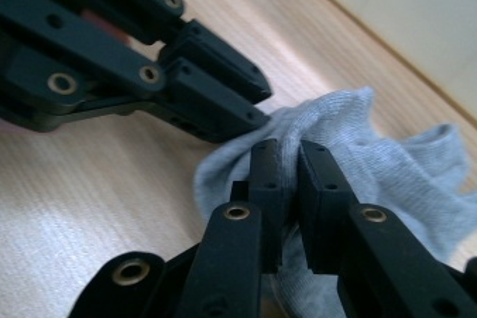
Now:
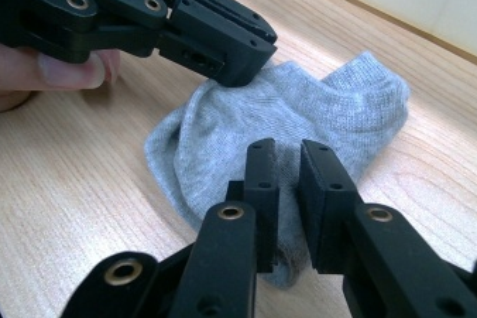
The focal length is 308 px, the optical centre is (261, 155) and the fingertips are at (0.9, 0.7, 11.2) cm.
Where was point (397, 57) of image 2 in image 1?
[403, 106]
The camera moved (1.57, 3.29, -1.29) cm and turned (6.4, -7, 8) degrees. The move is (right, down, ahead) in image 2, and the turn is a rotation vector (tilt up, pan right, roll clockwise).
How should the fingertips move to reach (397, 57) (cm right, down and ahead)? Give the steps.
In image 1: (403, 106)
Lens distortion: small
Corrected for the turn = (403, 106) rotated by (-6.4, 7, -8) degrees = (442, 116)
Shift in y = 116 - 57 = 59 px
Pixels from centre = 116 - 155 = -39 px
Depth = (focal length * move down - pixels from centre * move ahead) / shift = (308 * 3.29 - (-39) * (-1.29)) / 59 = (1013.32 - 50.31) / 59 = 963.01 / 59 = 16.3 cm
Right of the camera = (x - centre x) * depth / focal length = (397 - 261) * 16.3 / 308 = 7.2 cm
Down from the camera = (y - centre y) * depth / focal length = (57 - 155) * 16.3 / 308 = -5.2 cm
From the fingertips = (right, down, depth) - fingertips = (7.2, -5.2, 16.3) - (0.9, 0.7, 11.2) = (6.3, -5.9, 5.1) cm
Between the fingers? no
